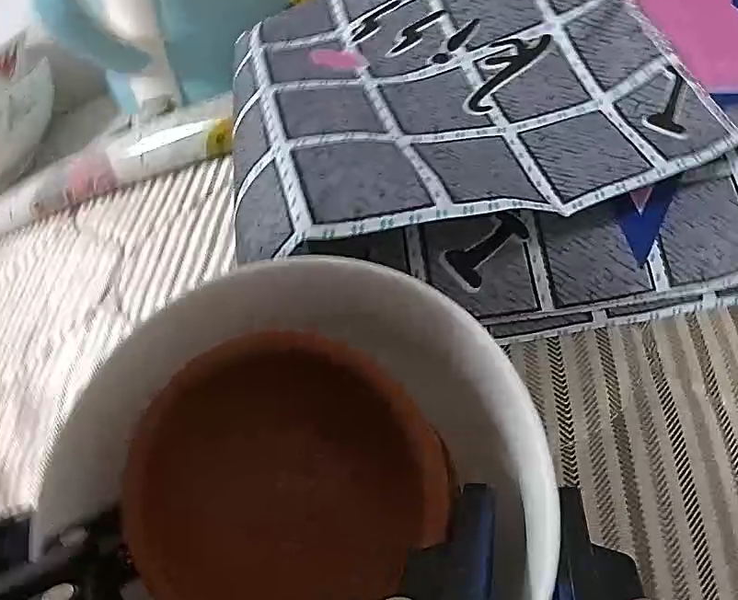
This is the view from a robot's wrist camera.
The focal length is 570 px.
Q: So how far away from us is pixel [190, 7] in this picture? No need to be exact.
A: 11 in.
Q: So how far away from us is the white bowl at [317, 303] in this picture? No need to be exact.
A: 6 in.
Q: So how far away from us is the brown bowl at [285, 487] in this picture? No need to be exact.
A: 5 in.
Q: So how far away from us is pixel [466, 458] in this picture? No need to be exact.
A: 5 in.
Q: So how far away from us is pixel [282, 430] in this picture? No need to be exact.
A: 5 in.
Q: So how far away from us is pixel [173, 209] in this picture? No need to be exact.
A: 11 in.
